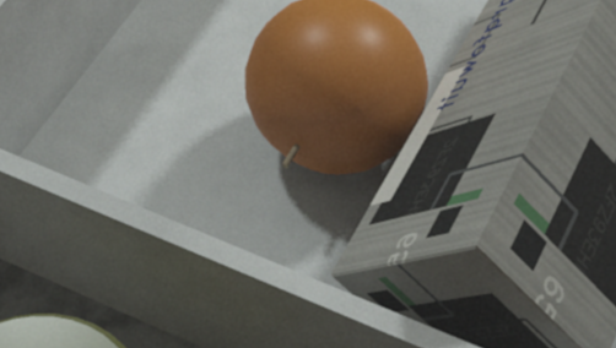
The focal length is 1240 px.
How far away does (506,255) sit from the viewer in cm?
37.5

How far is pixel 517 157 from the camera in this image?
1.273ft

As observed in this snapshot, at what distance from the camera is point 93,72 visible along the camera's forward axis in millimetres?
544

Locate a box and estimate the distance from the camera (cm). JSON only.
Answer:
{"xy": [562, 128], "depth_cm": 40.0}

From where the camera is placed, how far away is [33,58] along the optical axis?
504 mm

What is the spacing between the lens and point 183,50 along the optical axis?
54.9 centimetres

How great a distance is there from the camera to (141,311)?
46.9 cm

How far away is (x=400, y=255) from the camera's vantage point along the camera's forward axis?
1.315 ft

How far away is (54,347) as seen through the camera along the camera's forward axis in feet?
1.190
